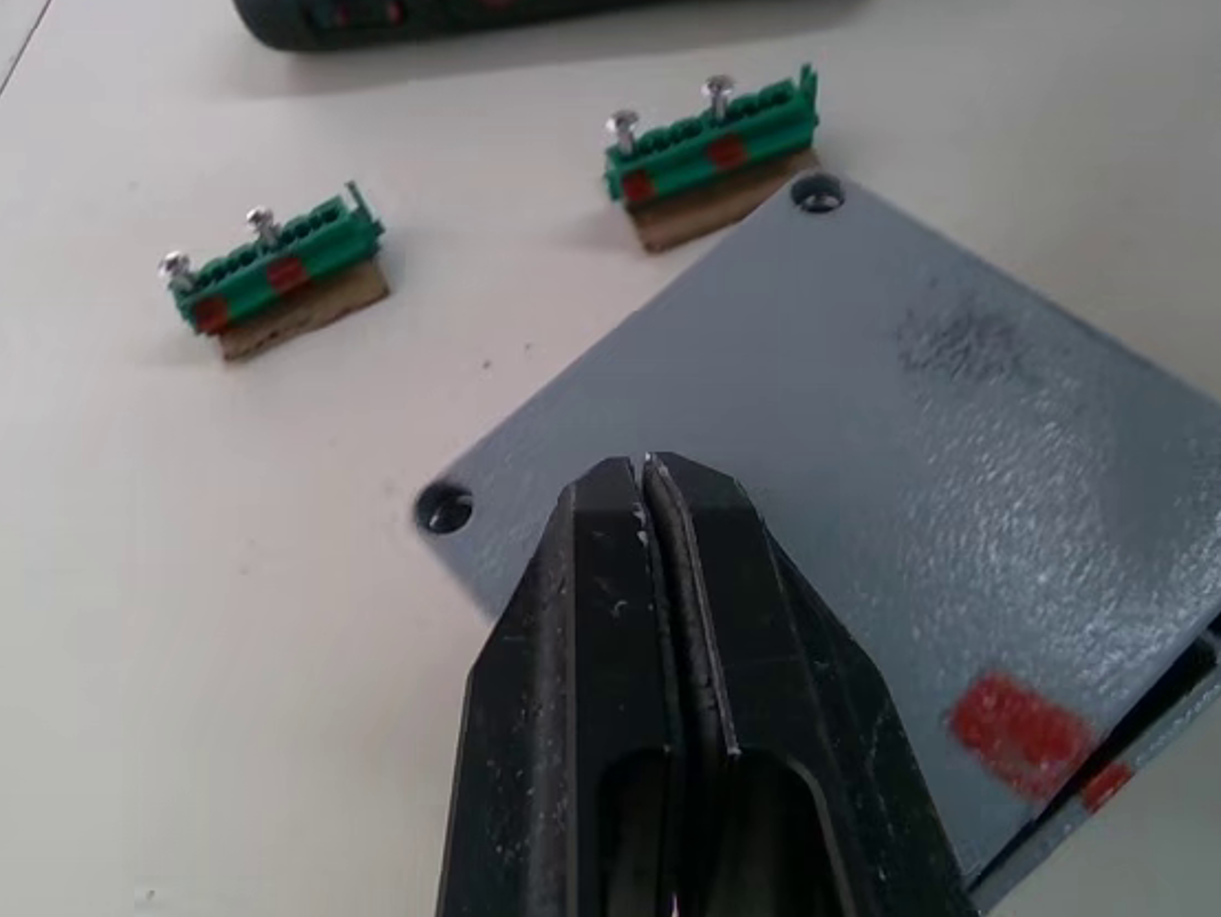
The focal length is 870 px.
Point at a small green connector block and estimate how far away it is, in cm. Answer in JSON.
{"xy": [765, 124], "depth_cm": 18.6}
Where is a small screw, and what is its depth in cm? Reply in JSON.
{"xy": [624, 120], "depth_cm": 18.3}
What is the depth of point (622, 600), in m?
0.069
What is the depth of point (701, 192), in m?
0.193
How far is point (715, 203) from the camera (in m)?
0.192
